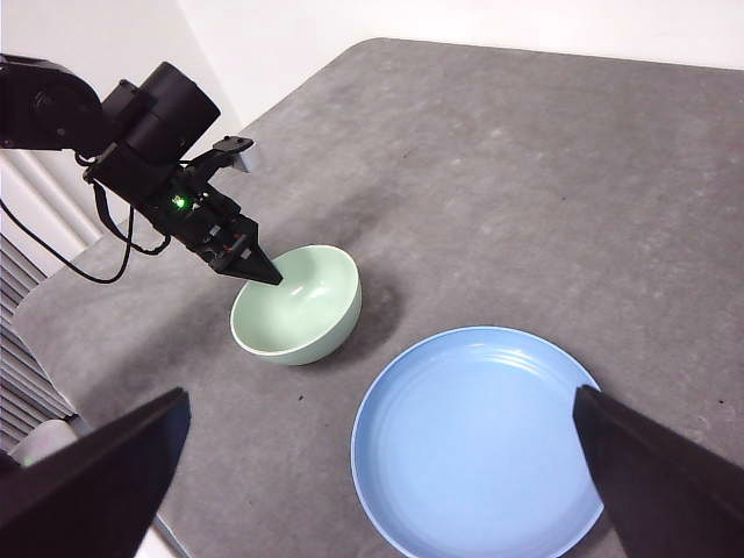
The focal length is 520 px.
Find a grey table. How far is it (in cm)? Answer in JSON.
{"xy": [524, 176], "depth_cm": 61.8}
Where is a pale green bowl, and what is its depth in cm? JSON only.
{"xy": [297, 303], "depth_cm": 56.7}
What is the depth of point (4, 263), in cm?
127.7
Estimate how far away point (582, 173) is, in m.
0.594
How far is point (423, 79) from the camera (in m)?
0.838
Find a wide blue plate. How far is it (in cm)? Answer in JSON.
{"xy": [476, 442], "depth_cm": 41.5}
